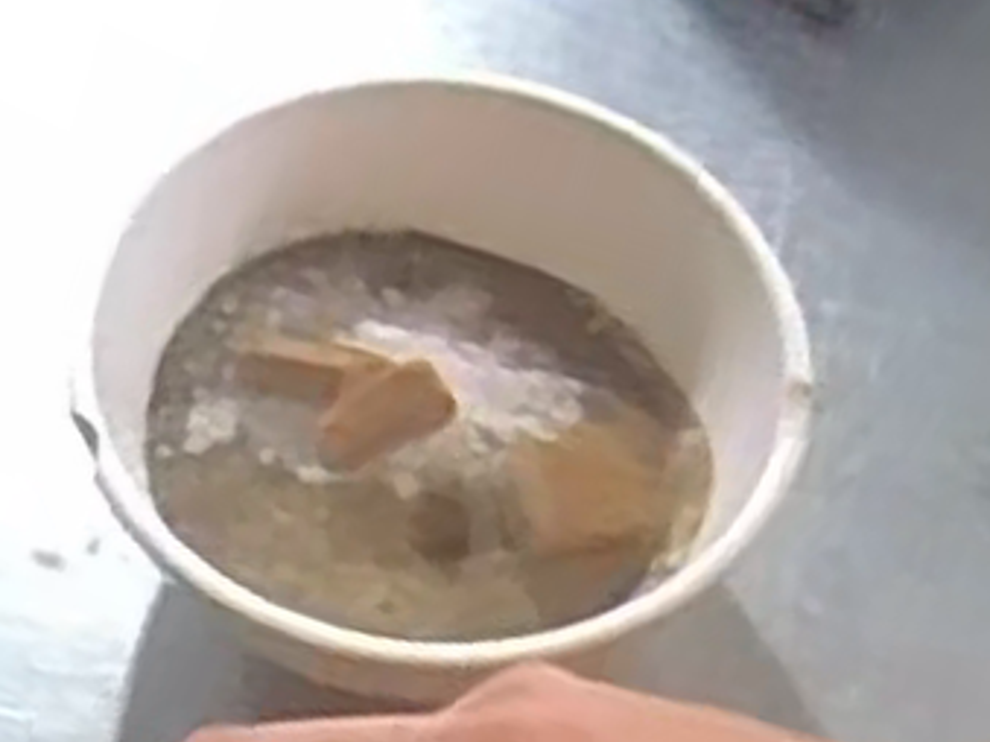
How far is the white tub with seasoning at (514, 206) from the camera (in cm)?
46.3
